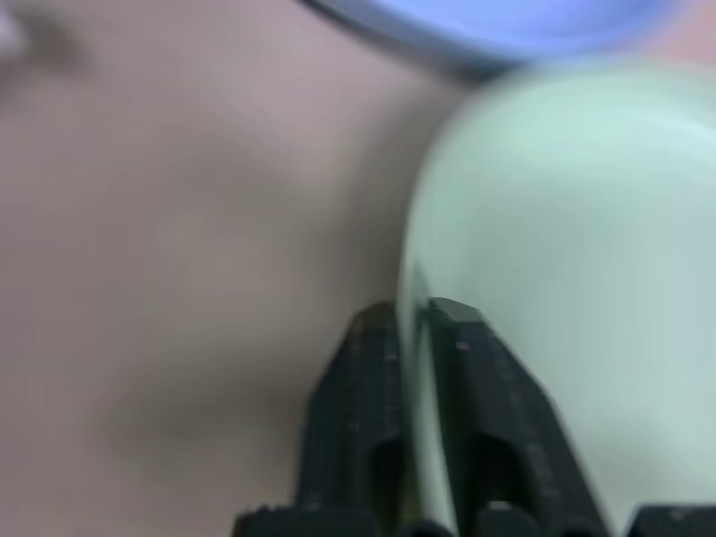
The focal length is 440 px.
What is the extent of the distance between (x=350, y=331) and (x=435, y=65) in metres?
0.089

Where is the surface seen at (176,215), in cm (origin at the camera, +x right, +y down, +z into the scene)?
(-4.0, -1.2, 10.1)

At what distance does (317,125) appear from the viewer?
0.377ft

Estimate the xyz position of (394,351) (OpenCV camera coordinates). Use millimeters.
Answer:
(7, 14, 76)

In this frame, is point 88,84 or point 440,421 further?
point 88,84

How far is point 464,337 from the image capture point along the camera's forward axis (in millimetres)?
79

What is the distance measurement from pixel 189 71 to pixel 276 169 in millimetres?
32

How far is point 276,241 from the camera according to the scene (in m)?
0.106

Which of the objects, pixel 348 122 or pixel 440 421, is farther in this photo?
pixel 348 122

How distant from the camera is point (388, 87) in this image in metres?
0.122

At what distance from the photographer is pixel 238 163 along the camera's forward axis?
10.7 cm

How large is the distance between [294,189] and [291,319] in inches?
1.26

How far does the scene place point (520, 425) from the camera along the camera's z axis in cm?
6.5

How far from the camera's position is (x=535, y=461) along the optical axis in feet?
0.200

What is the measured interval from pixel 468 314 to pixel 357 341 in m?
0.023

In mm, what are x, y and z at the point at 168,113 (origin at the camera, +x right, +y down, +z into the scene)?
(-44, -37, 105)

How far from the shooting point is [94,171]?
3.84 inches

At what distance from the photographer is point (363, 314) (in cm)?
8.5

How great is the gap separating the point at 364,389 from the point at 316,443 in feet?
0.037

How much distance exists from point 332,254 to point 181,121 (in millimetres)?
48

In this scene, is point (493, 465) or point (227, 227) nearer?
point (493, 465)
